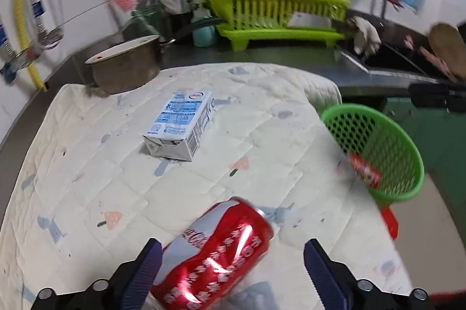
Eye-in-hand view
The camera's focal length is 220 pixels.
> Can you estimate how wide the red drink can actually is? Tell me briefly.
The red drink can: about 57 mm.
> Do you think the saucepan or the white quilted cover is closer to the camera? Tell me briefly.
The white quilted cover.
> Give an estimate of the distance between the saucepan at pixel [123, 64] and the red drink can at pixel [217, 266]. Tell me briefly.
Around 422 mm, point to point.
> distance camera the red drink can
Tell me briefly.
145 mm, roughly.
